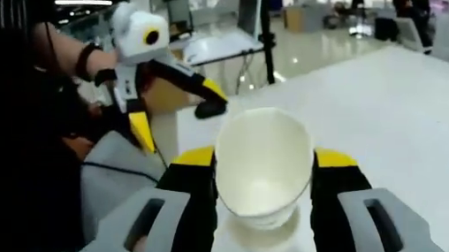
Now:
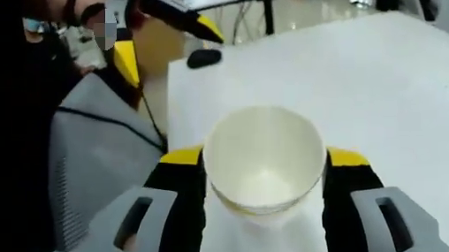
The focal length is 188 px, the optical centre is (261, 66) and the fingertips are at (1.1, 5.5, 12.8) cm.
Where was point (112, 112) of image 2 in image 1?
[132, 165]
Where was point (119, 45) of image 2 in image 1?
[133, 116]
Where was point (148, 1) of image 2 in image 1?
[155, 65]
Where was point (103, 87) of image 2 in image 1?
[122, 142]
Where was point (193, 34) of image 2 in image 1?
[199, 96]
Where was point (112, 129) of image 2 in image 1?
[133, 178]
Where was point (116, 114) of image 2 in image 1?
[135, 166]
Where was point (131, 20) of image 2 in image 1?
[141, 84]
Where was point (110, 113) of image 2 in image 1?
[130, 166]
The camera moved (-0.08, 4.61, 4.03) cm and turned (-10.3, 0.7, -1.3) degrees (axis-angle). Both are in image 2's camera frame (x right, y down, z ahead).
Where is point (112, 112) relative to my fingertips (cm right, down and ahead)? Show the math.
Same point in image 1: (132, 165)
Lens distortion: noticeable, but triangulation still works here
Corrected for the turn = (132, 165) rotated by (10.3, -0.7, 1.3) degrees = (136, 123)
Parallax in x = 136 - 112 = 24 px
Pixels from centre = 136 - 261 = -125 px
Depth = (focal length * move right - pixels from centre * move ahead) / parallax = (188 * (-0.08) - (-125) * 4.03) / 24 = (-15.04 - (-503.75)) / 24 = 488.71 / 24 = 20.4 cm
Right of the camera: about -21.8 cm
Down from the camera: about 6.7 cm
Offset = (right, down, depth) - fingertips = (-21.8, 6.7, 20.4) - (1.1, 5.5, 12.8) = (-22.9, 1.2, 7.6) cm
Is that point where the fingertips would close? no
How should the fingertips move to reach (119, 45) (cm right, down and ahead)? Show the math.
Same point in image 1: (133, 116)
Lens distortion: too large to triangulate
Estimated depth: about 14.1 cm
Right of the camera: about -13.6 cm
Down from the camera: about -2.0 cm
Offset = (right, down, depth) - fingertips = (-13.6, -2.0, 14.1) - (1.1, 5.5, 12.8) = (-14.7, -7.5, 1.3) cm
Is that point where the fingertips would close? no
